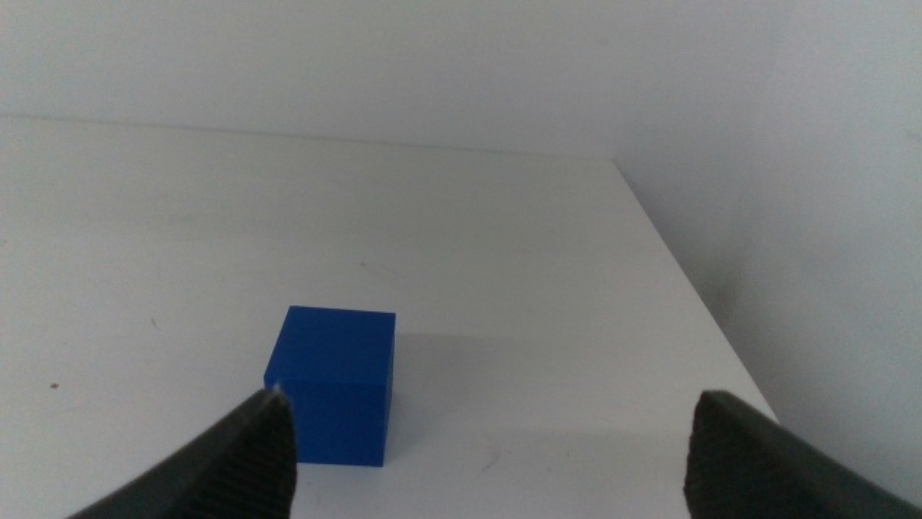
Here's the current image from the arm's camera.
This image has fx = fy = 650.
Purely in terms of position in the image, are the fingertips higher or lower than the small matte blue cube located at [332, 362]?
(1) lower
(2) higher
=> 1
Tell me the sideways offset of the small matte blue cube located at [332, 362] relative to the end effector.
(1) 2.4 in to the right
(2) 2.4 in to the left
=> 2
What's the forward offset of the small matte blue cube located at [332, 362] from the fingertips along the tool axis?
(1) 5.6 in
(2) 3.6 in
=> 1
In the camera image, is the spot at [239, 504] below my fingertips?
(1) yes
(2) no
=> 1
